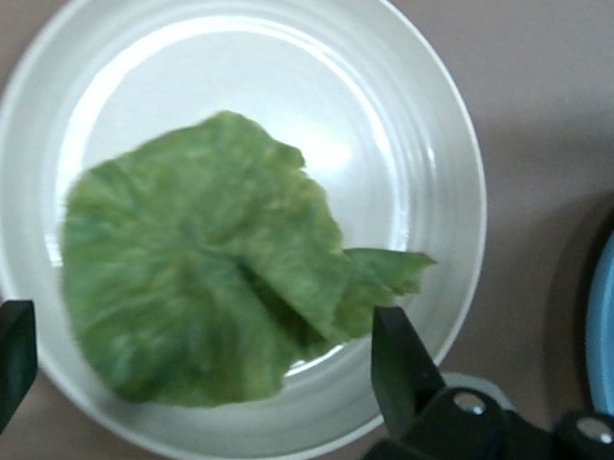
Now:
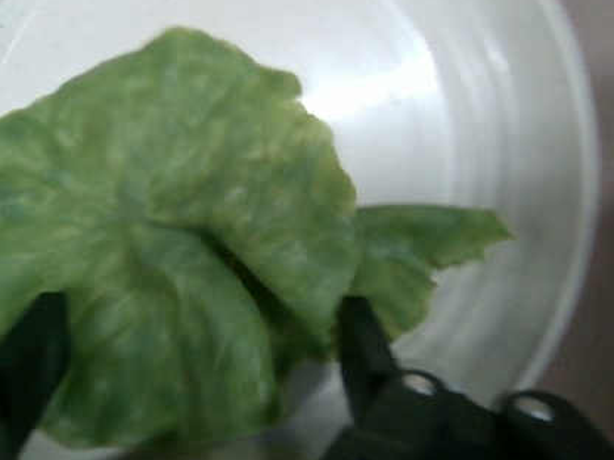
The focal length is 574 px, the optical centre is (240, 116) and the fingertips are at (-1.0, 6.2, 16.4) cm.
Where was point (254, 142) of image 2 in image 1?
[273, 197]
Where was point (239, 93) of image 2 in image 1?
[263, 161]
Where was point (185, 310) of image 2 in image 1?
[220, 314]
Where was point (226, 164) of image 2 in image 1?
[255, 212]
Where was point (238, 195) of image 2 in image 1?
[264, 233]
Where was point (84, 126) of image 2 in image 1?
[157, 177]
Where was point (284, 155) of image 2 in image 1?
[293, 207]
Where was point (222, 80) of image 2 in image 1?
[251, 151]
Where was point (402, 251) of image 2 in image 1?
[371, 275]
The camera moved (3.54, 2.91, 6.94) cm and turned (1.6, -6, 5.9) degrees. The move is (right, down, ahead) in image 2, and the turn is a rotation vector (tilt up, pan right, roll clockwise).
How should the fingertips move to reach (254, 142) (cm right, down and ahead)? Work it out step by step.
Same point in image 1: (273, 197)
Lens distortion: small
With the camera's turn undone = (273, 197) rotated by (-1.6, 6, -5.9) degrees = (343, 207)
Disparity in x = 343 - 254 = 89 px
Pixels from centre = 343 - 240 = 103 px
Depth = (focal length × move right - pixels from centre × move ahead) / disparity = (574 × 3.54 - 103 × 6.94) / 89 = (2031.96 - 714.82) / 89 = 1317.14 / 89 = 14.8 cm
Right of the camera = (x - centre x) × depth / focal length = (254 - 240) × 14.8 / 574 = 0.4 cm
Down from the camera = (y - centre y) × depth / focal length = (142 - 116) × 14.8 / 574 = 0.7 cm
From the fingertips = (right, down, depth) - fingertips = (0.4, 0.7, 14.8) - (-1.0, 6.2, 16.4) = (1.4, -5.5, -1.6) cm
Between the fingers? no
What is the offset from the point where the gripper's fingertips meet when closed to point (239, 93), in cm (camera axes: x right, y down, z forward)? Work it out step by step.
Same point in image 1: (263, 161)
Lens distortion: small
With the camera's turn undone = (263, 161) rotated by (-1.6, 6, -5.9) degrees = (329, 172)
Disparity in x = 329 - 239 = 90 px
Pixels from centre = 329 - 240 = 89 px
Depth = (focal length × move right - pixels from centre × move ahead) / disparity = (574 × 3.54 - 89 × 6.94) / 90 = (2031.96 - 617.66) / 90 = 1414.3 / 90 = 15.7 cm
Right of the camera = (x - centre x) × depth / focal length = (239 - 240) × 15.7 / 574 = 0.0 cm
Down from the camera = (y - centre y) × depth / focal length = (93 - 116) × 15.7 / 574 = -0.6 cm
From the fingertips = (right, down, depth) - fingertips = (0.0, -0.6, 15.7) - (-1.0, 6.2, 16.4) = (1.0, -6.8, -0.7) cm
Between the fingers? no
